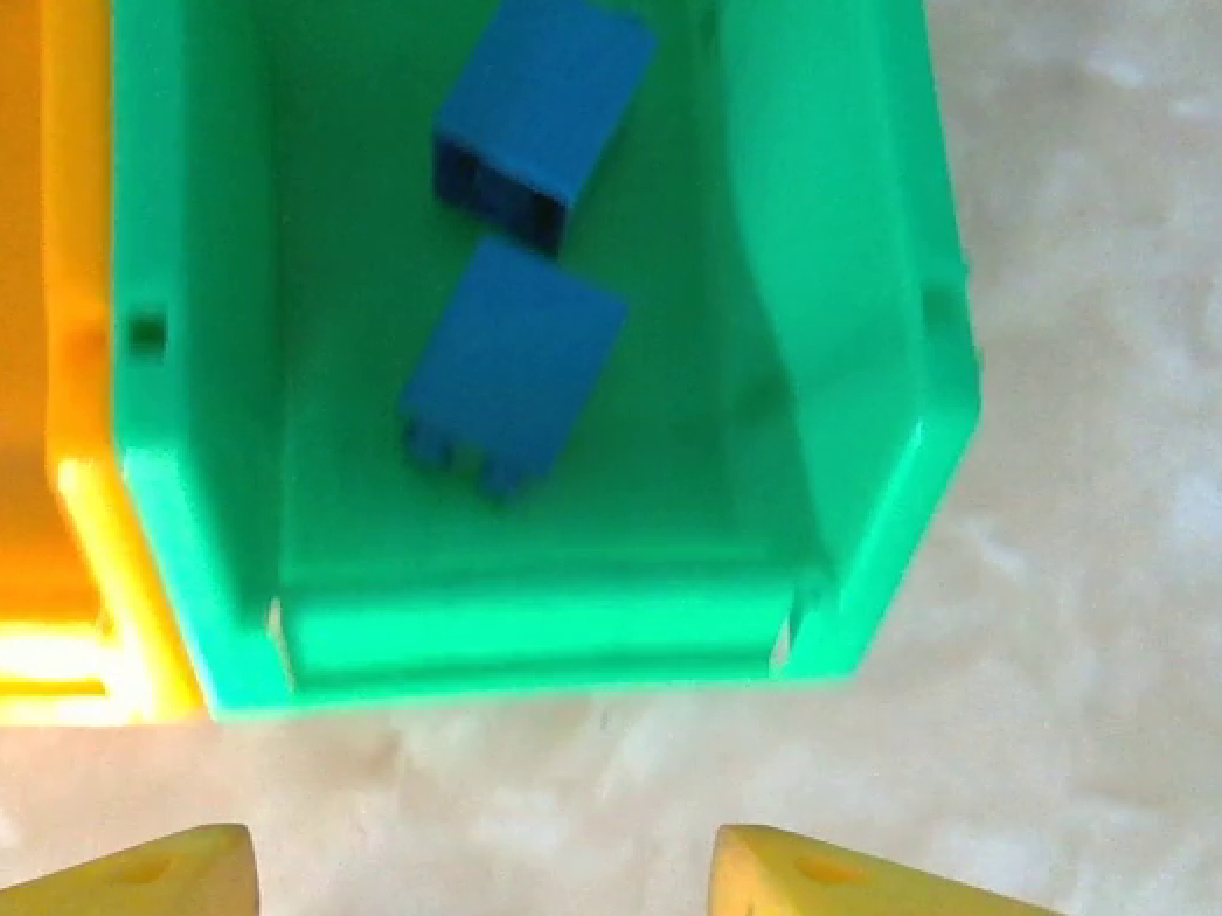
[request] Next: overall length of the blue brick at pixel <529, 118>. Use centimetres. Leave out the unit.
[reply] 5
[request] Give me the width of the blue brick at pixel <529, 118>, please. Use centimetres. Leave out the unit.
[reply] 3
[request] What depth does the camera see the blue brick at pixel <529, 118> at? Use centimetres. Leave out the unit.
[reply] 18
